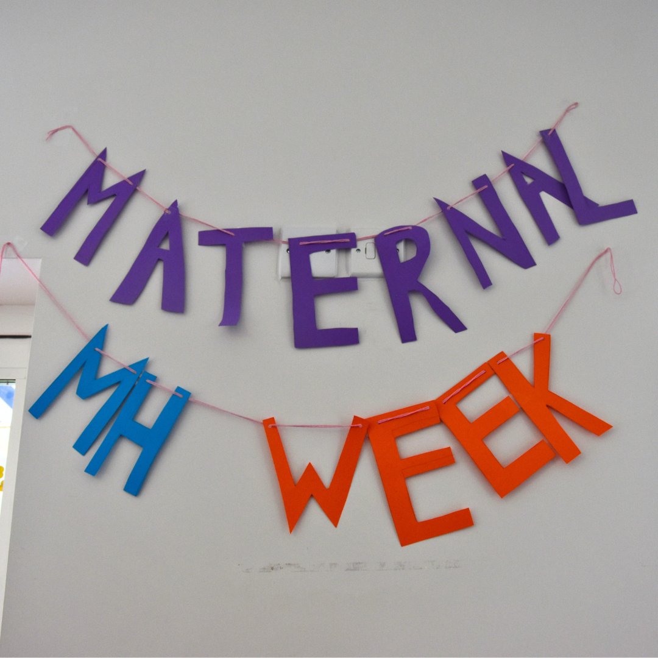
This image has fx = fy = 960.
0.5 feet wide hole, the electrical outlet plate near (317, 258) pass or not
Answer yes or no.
yes

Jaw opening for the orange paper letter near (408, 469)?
about 0.3 feet

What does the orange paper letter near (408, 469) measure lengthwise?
about 0.6 feet

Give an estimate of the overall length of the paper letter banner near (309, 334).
about 2.8 feet

